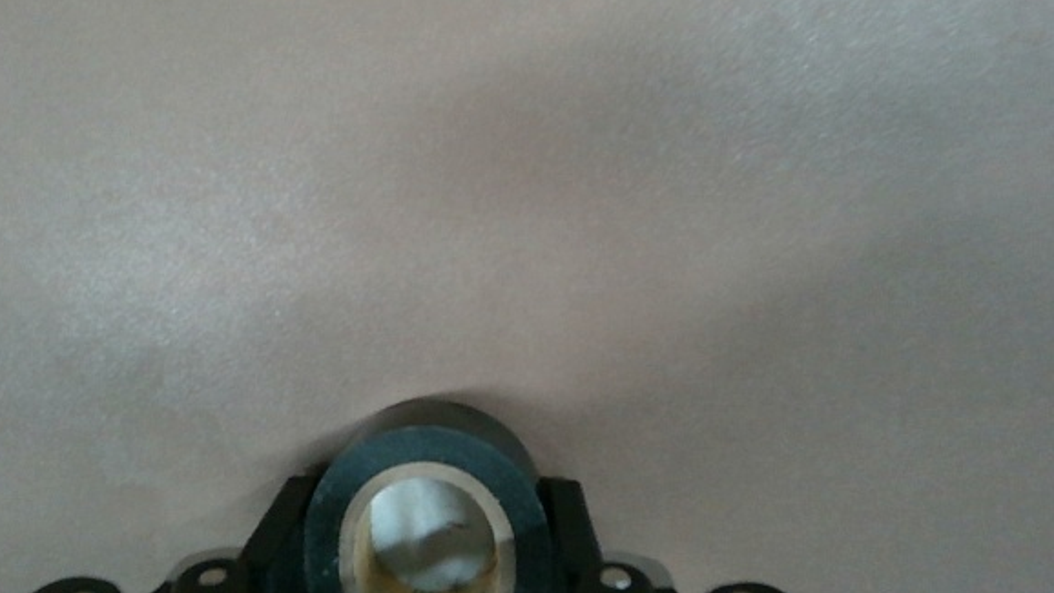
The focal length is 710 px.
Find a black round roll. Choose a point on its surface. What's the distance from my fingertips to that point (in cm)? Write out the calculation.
Where the fingertips would meet: at (431, 547), depth ≈ 16.4 cm
Black round roll: at (427, 546), depth ≈ 15.3 cm
Ahead = object depth − fingertip depth = 15.3 − 16.4 = -1.1 cm
Right of the fingertips ≈ 0.0 cm
Down from the fingertips ≈ -0.5 cm
Total distance = √(ahead² + right² + down²) = √((-1.1)² + 0.0² + (-0.5)²) = 1.2 cm
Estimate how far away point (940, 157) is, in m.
0.144
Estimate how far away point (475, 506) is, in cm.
15.2
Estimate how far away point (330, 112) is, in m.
0.146
